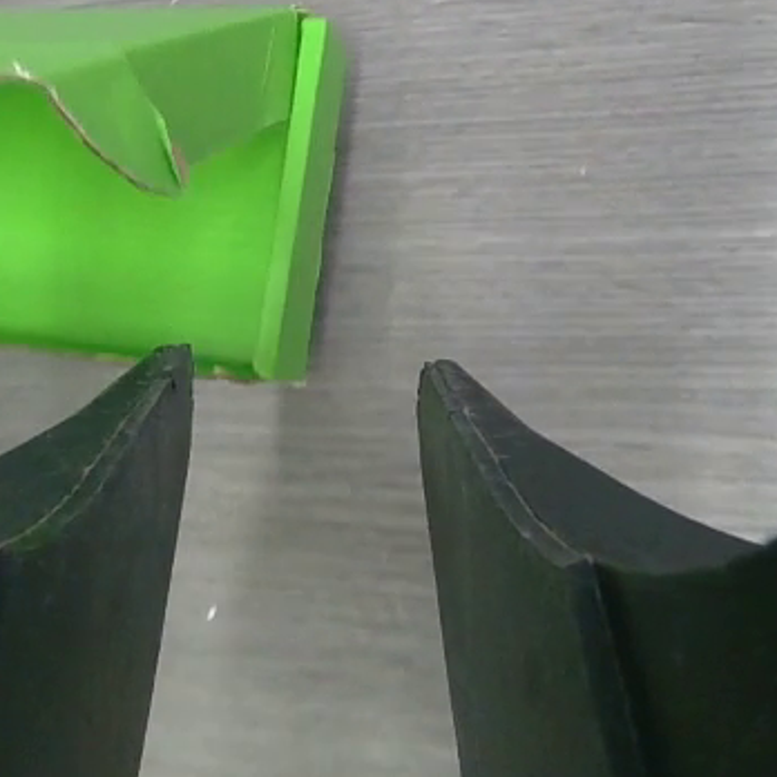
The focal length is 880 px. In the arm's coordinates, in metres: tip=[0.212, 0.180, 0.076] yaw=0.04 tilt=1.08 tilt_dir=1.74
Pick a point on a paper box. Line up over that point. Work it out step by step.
Paper box: at (83, 181)
Spot straight below the gripper: (370, 396)
Error right in the image ≈ -0.077 m
Error up in the image ≈ 0.057 m
Image right, in the arm's axes = (cos(yaw), sin(yaw)) = (cos(0.04), sin(0.04)) = (0.999, 0.040)
Image up, in the arm's axes = (-sin(yaw), cos(yaw)) = (-0.040, 0.999)
Move = error right * image right + error up * image up = -0.077 * (0.999, 0.040) + 0.057 * (-0.040, 0.999) = (-0.079, 0.054) m
Goal = tip + move = (0.212, 0.180) + (-0.079, 0.054) = (0.133, 0.234) m
Length of the move = sqrt((-0.079)^2 + 0.054^2) = 0.096 m
Lined up before the move (within 0.02 m)? 0.096 >= 0.02, so no
